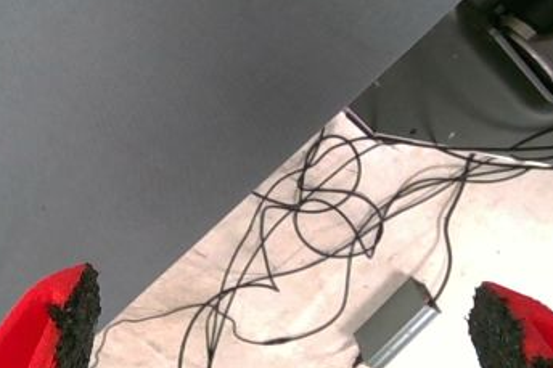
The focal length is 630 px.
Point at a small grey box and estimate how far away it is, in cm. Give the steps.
Pixel: (404, 315)
Opposite edges: (362, 356), (427, 292)
Size in pixels = √((427 − 362)² + (356 − 292)²) = 91 px
True size ≈ 21.8 cm
Depth = focal length × true size / size in pixels = 630 × 21.8 / 91 = 150.9 cm
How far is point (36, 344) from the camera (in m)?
0.076
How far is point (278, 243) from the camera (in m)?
1.362
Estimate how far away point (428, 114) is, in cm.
92.3
